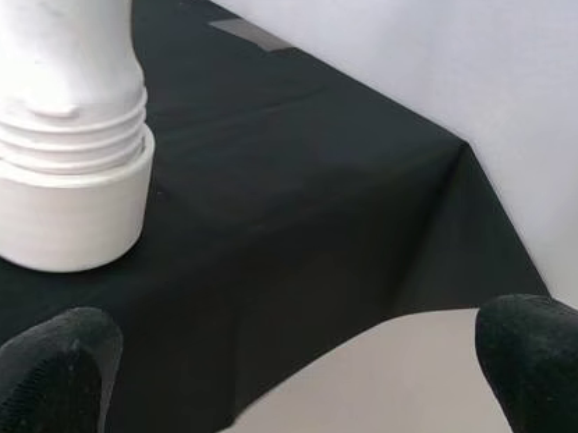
In this picture, how far from the camera is the surface at [280, 89]? Reply in plain English.
Answer: Along the camera's viewing axis, the surface at [280, 89] is 15 in out.
In the actual world, the surface at [24, 183] is how far from the surface at [38, 394]? Reply in plain English.
Answer: The 3D distance between the surface at [24, 183] and the surface at [38, 394] comes to 5 in.
distance from the surface at [371, 71] to the surface at [297, 4]? Reply in plain English.
Answer: distance from the surface at [371, 71] to the surface at [297, 4] is roughly 3 in
Depth of the surface at [24, 183] from the viewer? Reply in plain English.
Answer: The distance between the lens and the surface at [24, 183] is 7 in.
Distance of the surface at [297, 4] from the lens? Reply in plain English.
Answer: The distance from the camera to the surface at [297, 4] comes out to 17 in.
i need the depth for the surface at [556, 202]
Reply in plain English.
Answer: From the viewpoint of this photo, the surface at [556, 202] is 13 in away.
Report the depth value at the surface at [38, 394]. Reply in plain English.
Answer: Along the camera's viewing axis, the surface at [38, 394] is 3 in out.
Give the depth of the surface at [503, 73] relative to the camera. Reply in plain English.
Answer: In this image, the depth of the surface at [503, 73] is roughly 13 in.
